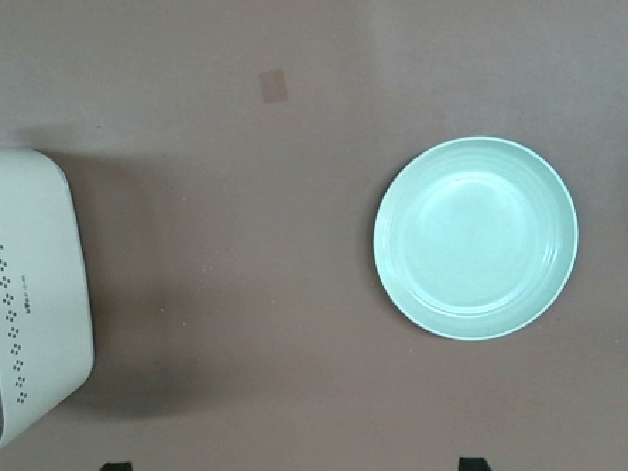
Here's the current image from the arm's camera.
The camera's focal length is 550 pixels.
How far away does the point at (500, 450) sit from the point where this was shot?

Roughly 56.8 centimetres from the viewpoint.

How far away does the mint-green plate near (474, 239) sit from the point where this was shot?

Roughly 54.1 centimetres from the viewpoint.

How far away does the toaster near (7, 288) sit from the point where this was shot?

Roughly 42.2 centimetres from the viewpoint.

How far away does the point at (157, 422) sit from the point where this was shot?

Roughly 58.1 centimetres from the viewpoint.

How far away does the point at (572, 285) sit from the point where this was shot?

Roughly 54.9 centimetres from the viewpoint.

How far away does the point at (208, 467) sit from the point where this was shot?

Roughly 58.3 centimetres from the viewpoint.

